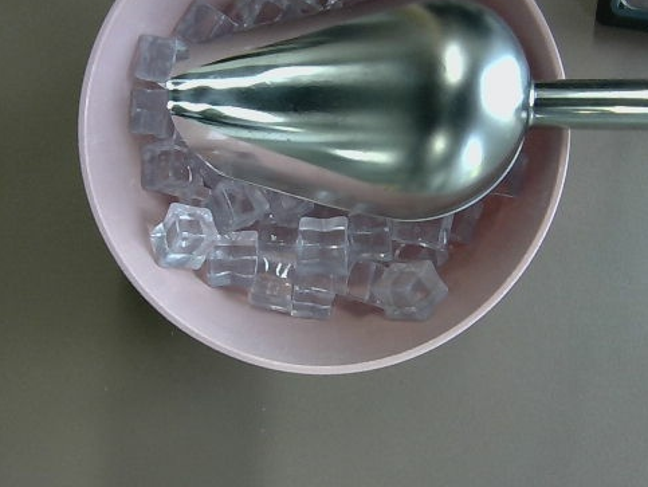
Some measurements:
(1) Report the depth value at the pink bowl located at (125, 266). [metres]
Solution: About 0.251 metres from the camera.
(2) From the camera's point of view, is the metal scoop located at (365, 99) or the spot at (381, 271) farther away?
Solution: The spot at (381, 271) is further.
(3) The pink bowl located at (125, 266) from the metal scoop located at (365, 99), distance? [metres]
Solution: Straight line: 0.117 metres.
